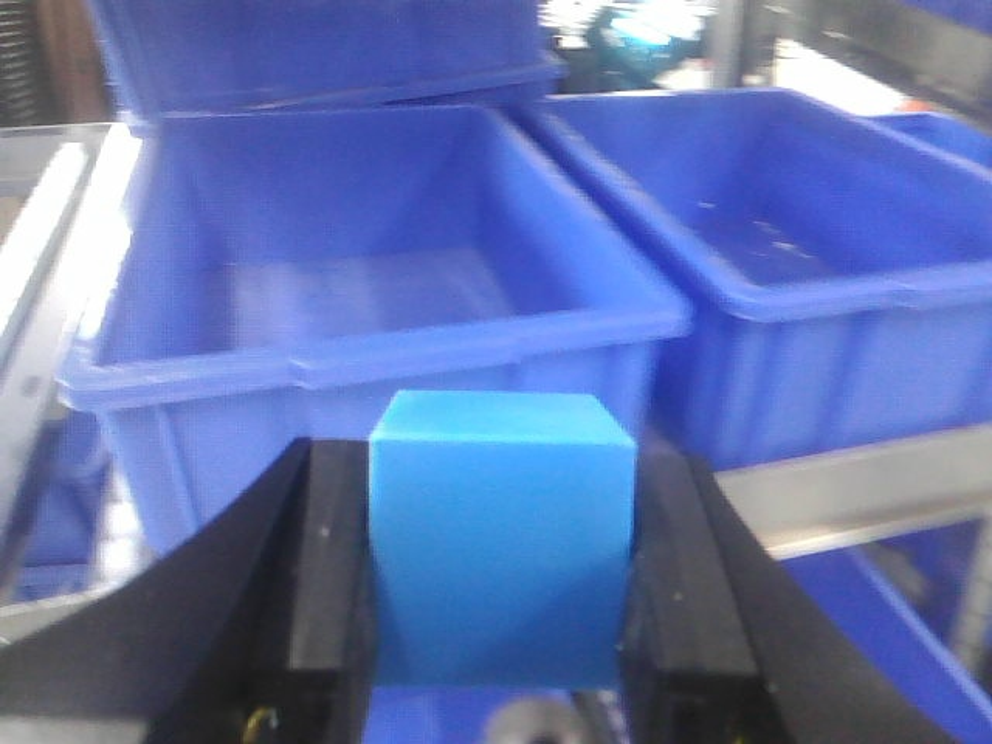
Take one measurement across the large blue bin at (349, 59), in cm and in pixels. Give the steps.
Physical size ≈ 46.6 cm
Edge pixels: (106, 59), (552, 59)
Size in the image = 552 − 106 = 446 px
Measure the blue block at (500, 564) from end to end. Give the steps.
Physical size ≈ 4.3 cm
Edge pixels: (498, 684), (503, 393)
Size in the image = √((503 − 498)² + (684 − 393)²) = 291 px
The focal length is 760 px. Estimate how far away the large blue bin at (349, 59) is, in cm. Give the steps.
Distance = focal length × physical size ÷ size in the image = 760 × 46.6 ÷ 446 = 79.4 cm
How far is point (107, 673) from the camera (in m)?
0.063
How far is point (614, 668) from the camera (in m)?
0.108
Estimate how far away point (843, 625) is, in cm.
103.6
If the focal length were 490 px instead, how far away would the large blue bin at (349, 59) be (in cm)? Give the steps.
Distance = focal length × physical size ÷ size in the image = 490 × 46.6 ÷ 446 = 51.2 cm
